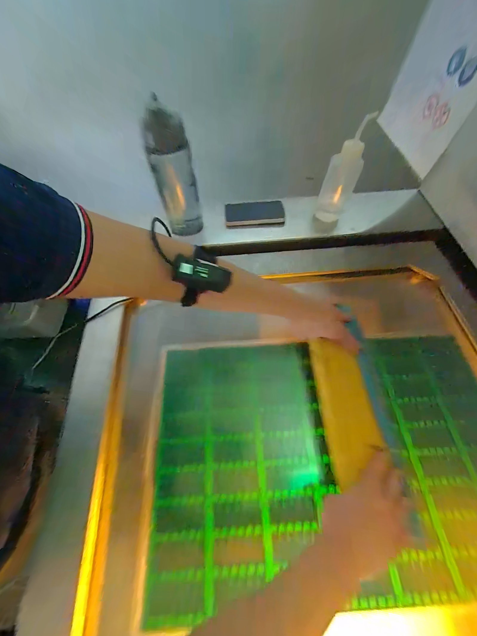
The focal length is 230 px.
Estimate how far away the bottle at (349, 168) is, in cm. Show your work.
Edges: (367, 114), (329, 224)
Real size ≈ 28.8 cm
Size in the image = √((367 - 329)² + (224 - 114)²) = 116 px
Depth = focal length · real size / size in the image = 230 · 28.8 / 116 = 57.1 cm
